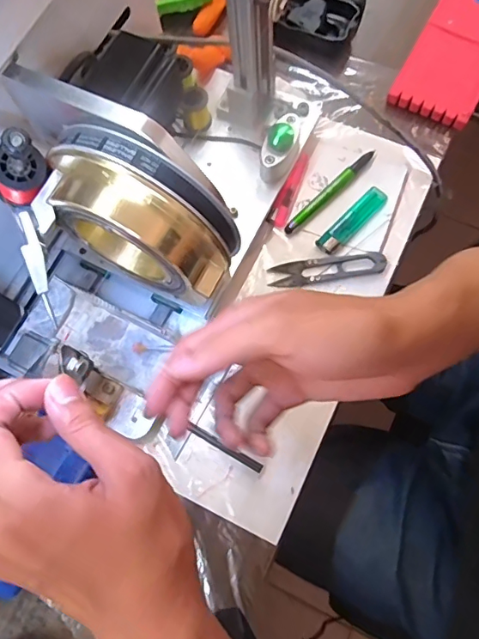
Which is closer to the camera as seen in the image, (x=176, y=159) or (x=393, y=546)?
(x=176, y=159)

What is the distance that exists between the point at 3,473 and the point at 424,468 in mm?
433

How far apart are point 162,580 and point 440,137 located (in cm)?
45.4

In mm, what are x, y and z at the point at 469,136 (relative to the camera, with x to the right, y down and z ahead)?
(552, -437, 1171)

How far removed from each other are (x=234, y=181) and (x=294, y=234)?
0.07 m

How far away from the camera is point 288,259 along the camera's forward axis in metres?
0.44

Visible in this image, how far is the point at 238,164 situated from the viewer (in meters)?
0.46

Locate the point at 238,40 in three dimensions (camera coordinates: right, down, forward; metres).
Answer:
(-0.001, -0.220, 0.385)

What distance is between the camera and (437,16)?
49.8 centimetres

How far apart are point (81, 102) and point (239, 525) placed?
12.31 inches

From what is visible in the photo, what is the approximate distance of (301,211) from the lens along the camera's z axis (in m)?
0.45

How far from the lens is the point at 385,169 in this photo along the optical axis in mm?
466

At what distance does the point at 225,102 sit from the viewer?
46.2cm

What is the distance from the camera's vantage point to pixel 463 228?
44.63 inches

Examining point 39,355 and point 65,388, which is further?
point 39,355

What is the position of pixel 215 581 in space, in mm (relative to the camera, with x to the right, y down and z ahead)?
(-19, 198, 371)

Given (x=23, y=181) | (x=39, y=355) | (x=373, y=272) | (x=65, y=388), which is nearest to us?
(x=65, y=388)

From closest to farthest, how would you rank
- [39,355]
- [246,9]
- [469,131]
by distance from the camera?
[39,355] < [246,9] < [469,131]

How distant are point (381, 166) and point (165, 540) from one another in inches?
15.39

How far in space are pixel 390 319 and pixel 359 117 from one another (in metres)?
0.33

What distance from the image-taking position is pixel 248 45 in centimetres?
39.0

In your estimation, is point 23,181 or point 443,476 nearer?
point 23,181

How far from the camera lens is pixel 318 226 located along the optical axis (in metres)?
0.46
